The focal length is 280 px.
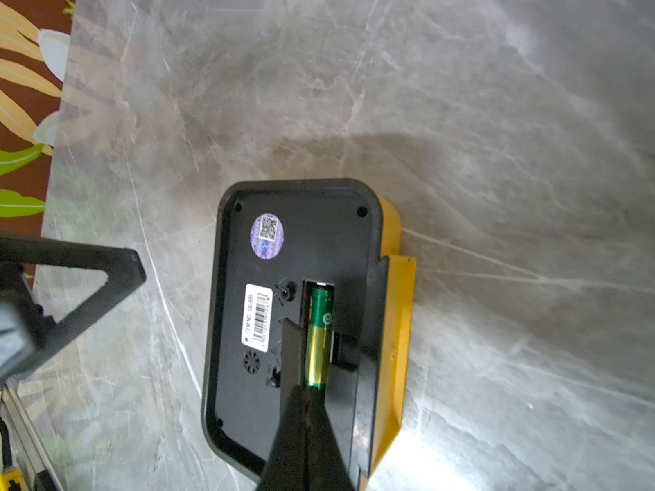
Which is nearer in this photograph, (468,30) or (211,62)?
(468,30)

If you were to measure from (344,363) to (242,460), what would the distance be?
0.279 ft

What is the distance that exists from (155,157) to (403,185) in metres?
0.239

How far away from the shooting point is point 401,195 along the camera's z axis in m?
0.155

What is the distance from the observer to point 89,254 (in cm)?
10.9

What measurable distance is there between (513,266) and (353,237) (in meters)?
0.073

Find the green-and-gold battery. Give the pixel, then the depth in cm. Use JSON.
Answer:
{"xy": [317, 335], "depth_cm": 12.8}

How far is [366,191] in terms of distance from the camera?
12.1 cm

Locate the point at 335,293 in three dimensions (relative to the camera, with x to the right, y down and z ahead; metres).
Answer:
(0.003, 0.021, 0.130)

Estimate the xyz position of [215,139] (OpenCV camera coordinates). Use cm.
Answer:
(-9.4, -8.2, 22.0)

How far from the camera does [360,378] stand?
0.385 ft

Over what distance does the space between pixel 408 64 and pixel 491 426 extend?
0.571 feet

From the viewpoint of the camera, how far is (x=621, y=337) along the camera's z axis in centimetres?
11.8

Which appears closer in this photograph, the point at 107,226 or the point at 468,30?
the point at 468,30

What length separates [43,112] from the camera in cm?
39.3

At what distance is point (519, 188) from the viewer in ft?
0.436

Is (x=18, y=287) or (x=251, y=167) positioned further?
(x=251, y=167)

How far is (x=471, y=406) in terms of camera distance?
138mm
